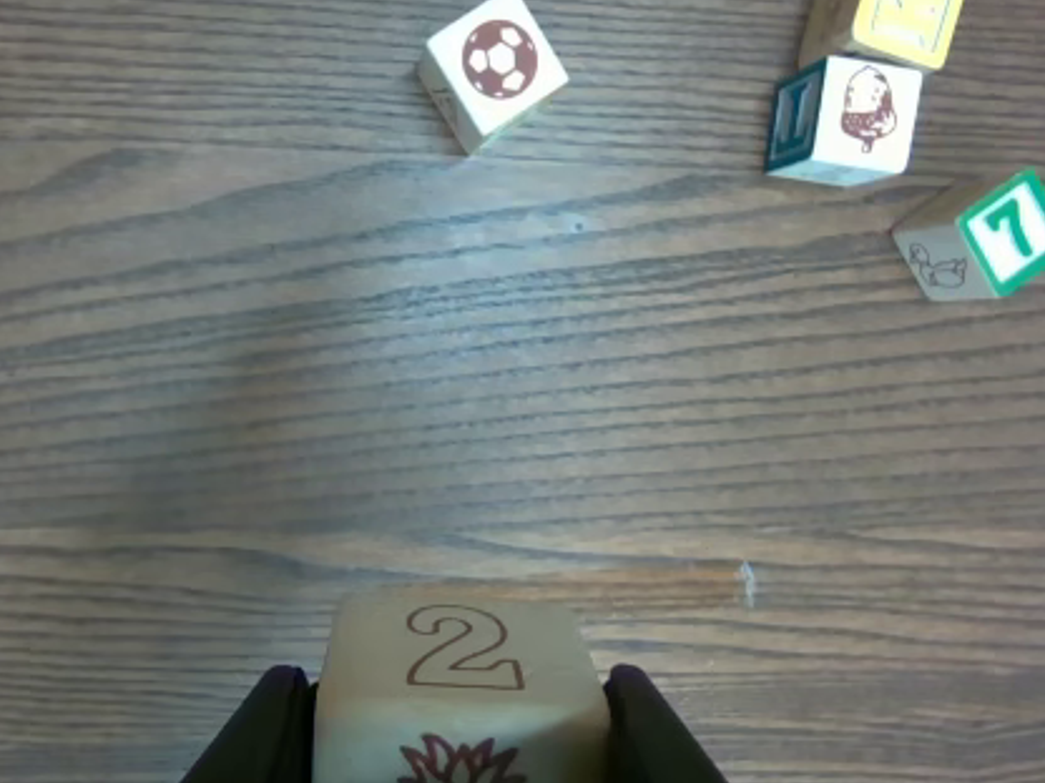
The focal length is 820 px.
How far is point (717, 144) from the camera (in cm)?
26.6
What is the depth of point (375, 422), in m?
0.27
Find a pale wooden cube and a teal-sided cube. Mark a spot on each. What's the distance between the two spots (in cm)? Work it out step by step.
Pale wooden cube: pixel (463, 716), depth ≈ 8.0 cm
Teal-sided cube: pixel (980, 239), depth ≈ 24.7 cm
Gap across the image ≈ 18.5 cm
Depth gap = 24.7 − 8.0 = 16.7 cm
Distance = √(gap across the image² + depth gap²) = √(18.5² + 16.7²) = 24.9 cm
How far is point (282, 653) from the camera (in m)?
0.27
